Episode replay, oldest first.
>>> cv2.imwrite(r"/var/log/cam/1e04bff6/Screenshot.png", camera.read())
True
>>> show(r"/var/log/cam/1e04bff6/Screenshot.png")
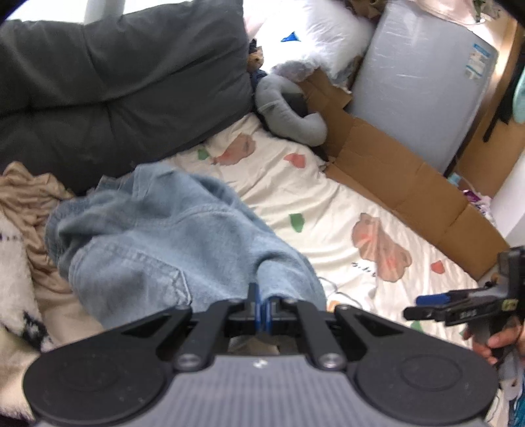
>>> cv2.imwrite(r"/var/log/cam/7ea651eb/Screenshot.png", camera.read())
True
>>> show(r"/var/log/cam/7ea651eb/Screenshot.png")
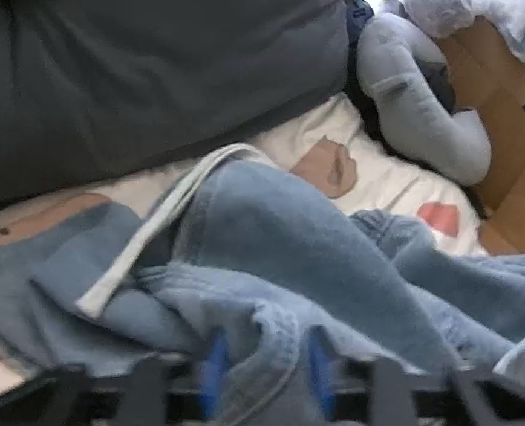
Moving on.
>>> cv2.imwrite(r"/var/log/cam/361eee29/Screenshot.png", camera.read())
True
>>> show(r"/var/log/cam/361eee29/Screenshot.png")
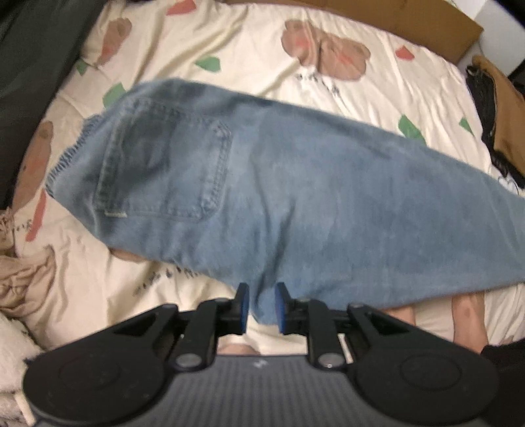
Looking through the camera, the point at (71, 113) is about 25 cm away.
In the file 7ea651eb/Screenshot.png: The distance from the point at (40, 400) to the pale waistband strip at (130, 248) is 18 cm.
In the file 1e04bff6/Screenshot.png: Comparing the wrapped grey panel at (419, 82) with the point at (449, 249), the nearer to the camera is the wrapped grey panel at (419, 82).
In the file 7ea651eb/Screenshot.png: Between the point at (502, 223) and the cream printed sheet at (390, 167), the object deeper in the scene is the point at (502, 223).
